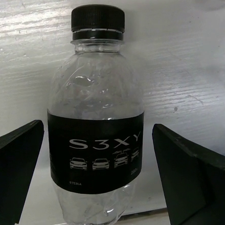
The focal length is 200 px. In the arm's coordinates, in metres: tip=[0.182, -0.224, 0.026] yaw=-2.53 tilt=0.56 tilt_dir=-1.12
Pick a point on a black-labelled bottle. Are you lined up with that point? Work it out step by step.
Black-labelled bottle: at (94, 92)
Where the gripper would land: (96, 126)
Gap right in the image ≈ -0.003 m
Gap up in the image ≈ 0.035 m
Image right, in the arm's axes = (cos(yaw), sin(yaw)) = (cos(-2.53), sin(-2.53)) = (-0.819, -0.574)
Image up, in the arm's axes = (-sin(yaw), cos(yaw)) = (0.574, -0.819)
Move = gap right × image right + gap up × image up = -0.003 × (-0.819, -0.574) + 0.035 × (0.574, -0.819) = (0.023, -0.027) m
Target = tip + move = (0.182, -0.224) + (0.023, -0.027) = (0.205, -0.251) m
Distance to move = √(0.023² + (-0.027)²) = 0.035 m
Lined up (within 0.02 m)? 0.035 ≥ 0.02, so no
